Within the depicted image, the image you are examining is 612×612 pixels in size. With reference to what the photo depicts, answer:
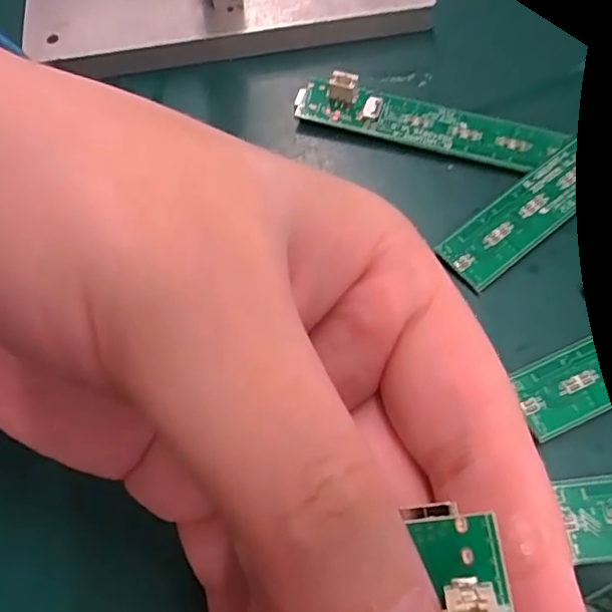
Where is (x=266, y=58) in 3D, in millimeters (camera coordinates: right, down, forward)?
(-14, -86, 206)

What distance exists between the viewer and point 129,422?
4.03 inches

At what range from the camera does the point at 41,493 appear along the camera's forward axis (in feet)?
0.47

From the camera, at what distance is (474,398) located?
8.5 centimetres

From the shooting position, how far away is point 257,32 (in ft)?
0.64

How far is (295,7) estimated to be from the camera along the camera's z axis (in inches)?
7.80

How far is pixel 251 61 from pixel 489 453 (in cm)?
16.9

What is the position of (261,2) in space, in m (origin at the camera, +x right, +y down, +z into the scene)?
(-0.015, -0.102, 0.200)

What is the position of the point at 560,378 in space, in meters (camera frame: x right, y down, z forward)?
(0.063, 0.018, 0.146)

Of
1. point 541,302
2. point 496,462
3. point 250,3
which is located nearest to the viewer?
point 496,462

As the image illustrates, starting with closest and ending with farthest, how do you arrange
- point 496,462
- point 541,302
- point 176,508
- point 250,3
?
point 496,462, point 176,508, point 541,302, point 250,3

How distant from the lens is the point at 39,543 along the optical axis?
0.459 feet

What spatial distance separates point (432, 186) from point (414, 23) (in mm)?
66

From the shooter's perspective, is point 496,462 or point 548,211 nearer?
point 496,462

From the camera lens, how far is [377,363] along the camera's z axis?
9.2 centimetres

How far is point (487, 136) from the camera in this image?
17.9 cm

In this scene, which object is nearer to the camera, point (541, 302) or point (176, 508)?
point (176, 508)

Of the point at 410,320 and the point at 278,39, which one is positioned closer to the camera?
the point at 410,320

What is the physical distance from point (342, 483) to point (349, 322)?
3.4cm

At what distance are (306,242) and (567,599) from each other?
5.8 cm

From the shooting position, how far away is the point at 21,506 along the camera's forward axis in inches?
5.70

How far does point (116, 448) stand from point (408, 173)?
0.12 m
